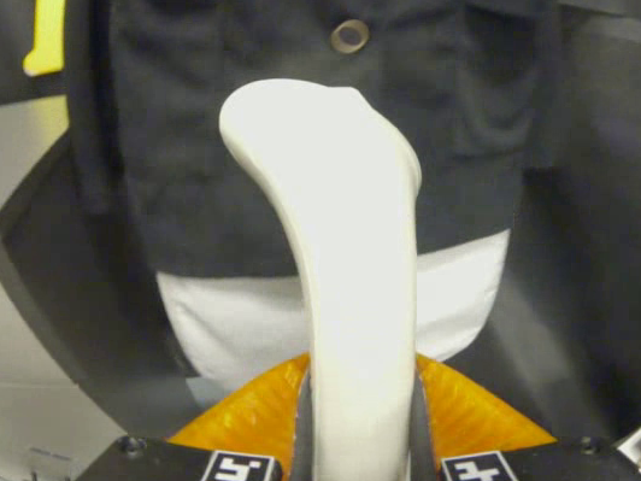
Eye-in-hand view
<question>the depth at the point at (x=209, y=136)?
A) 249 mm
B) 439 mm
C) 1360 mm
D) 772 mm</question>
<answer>A) 249 mm</answer>
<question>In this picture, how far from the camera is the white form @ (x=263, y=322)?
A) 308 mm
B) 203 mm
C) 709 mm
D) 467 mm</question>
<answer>A) 308 mm</answer>
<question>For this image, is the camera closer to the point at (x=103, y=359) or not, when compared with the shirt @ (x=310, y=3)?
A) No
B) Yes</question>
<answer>A) No</answer>
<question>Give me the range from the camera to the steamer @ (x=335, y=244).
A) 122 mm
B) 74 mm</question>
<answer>A) 122 mm</answer>
